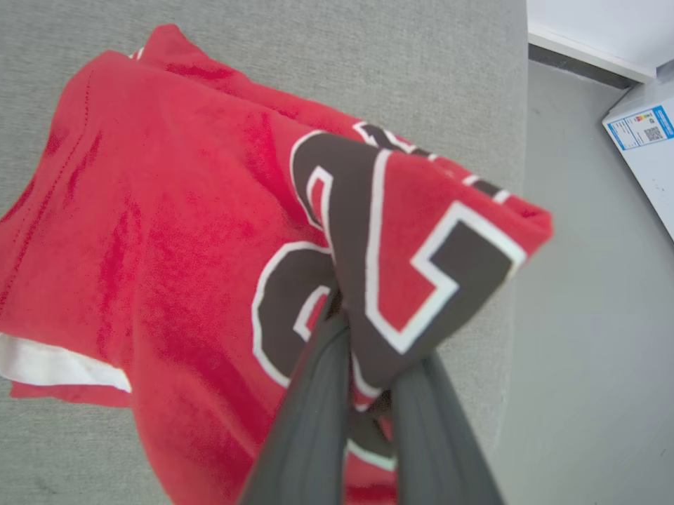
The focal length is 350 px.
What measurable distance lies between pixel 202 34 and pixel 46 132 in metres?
0.09

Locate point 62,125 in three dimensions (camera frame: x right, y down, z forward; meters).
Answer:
(-0.132, -0.062, 0.170)

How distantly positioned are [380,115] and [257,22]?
8.8cm

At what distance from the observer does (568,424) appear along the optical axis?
673 millimetres

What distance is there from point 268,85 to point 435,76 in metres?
0.11

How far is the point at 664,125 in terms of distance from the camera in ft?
1.82

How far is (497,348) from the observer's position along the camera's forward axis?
0.23 metres

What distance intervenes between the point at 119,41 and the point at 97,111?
4.8 centimetres

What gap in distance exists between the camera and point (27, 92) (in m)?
0.17

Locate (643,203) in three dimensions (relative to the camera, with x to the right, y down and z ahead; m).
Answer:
(0.681, -0.109, 0.694)

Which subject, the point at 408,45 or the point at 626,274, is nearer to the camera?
the point at 408,45

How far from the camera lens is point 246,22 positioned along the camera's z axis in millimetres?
195

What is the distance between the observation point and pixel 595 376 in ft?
2.25

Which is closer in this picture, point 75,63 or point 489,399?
point 75,63

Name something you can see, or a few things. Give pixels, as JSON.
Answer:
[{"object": "garment", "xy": [162, 231]}]

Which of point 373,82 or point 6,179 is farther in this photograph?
point 373,82

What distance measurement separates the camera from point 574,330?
67.1cm

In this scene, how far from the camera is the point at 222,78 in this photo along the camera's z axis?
185mm
